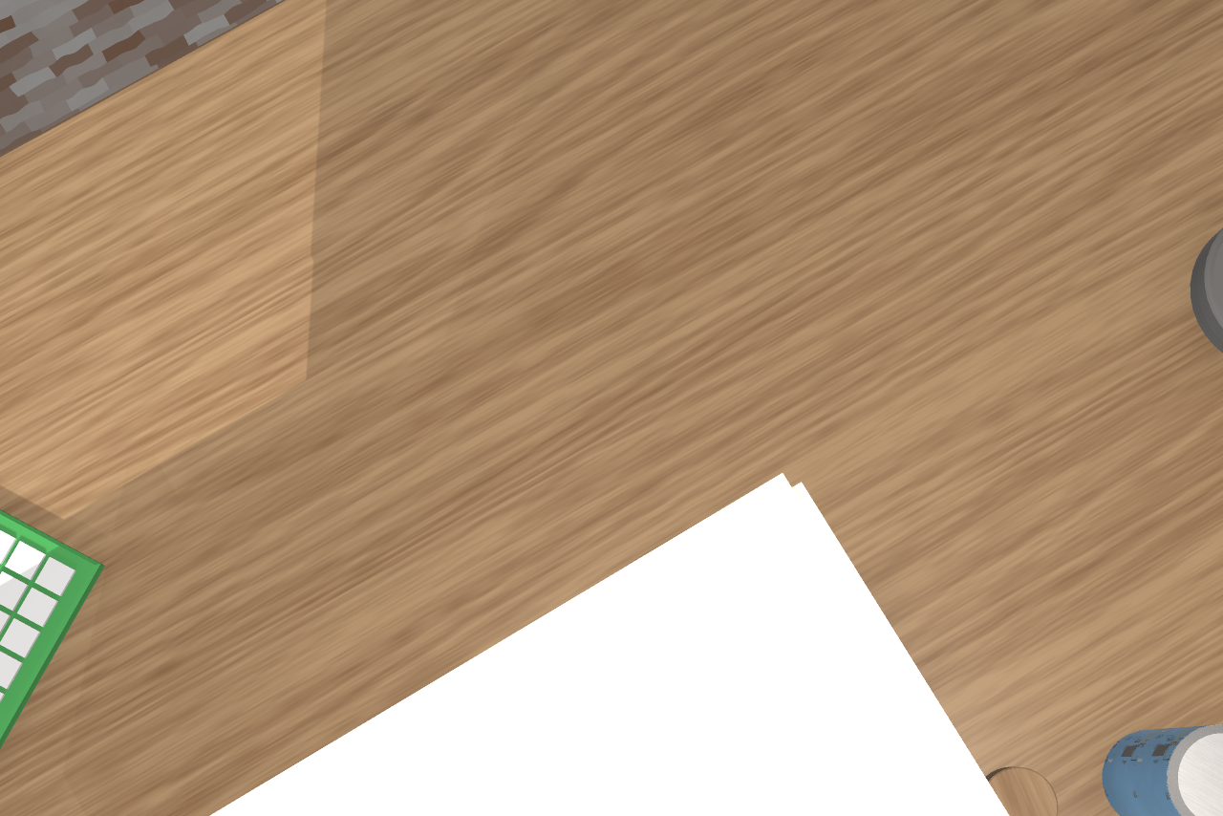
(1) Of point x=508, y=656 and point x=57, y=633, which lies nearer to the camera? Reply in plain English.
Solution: point x=508, y=656
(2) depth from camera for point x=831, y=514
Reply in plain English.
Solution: Point x=831, y=514 sits about 1102 mm away.
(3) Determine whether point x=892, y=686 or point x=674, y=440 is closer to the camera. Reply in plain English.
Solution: Point x=892, y=686, it seems.
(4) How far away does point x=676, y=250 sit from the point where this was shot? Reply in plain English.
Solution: Roughly 1129 mm.
